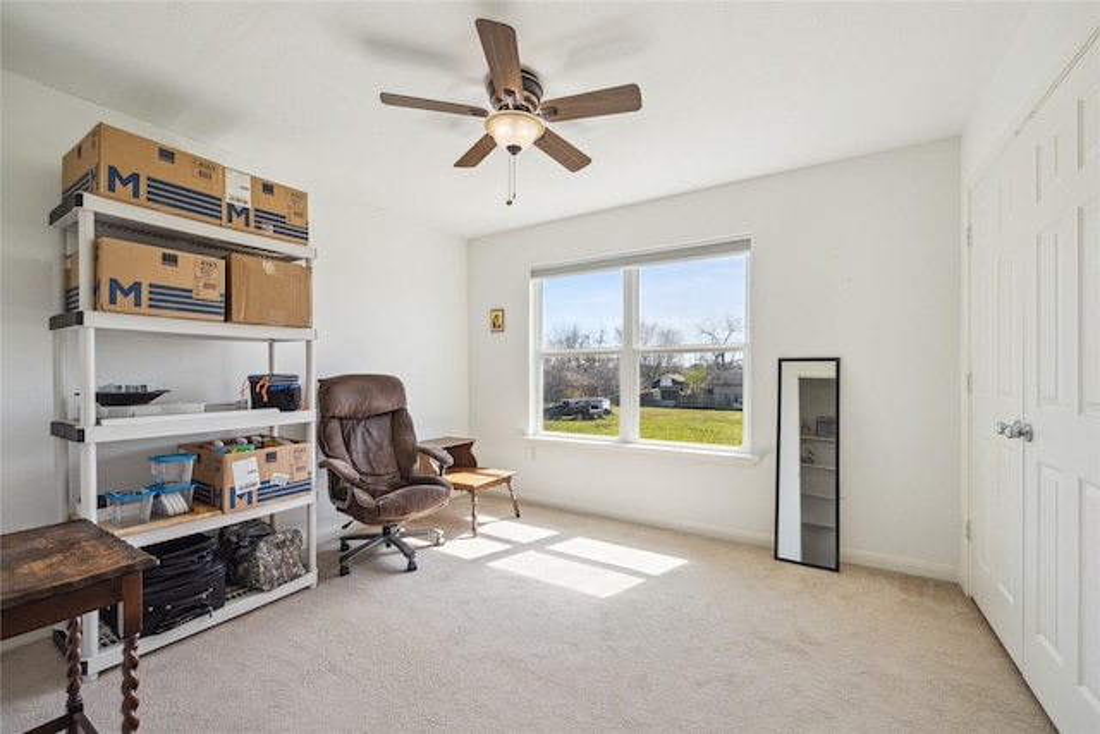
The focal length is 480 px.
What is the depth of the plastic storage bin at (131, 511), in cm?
213.7
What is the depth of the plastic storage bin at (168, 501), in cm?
221.9
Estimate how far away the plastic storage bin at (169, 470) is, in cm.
232.0
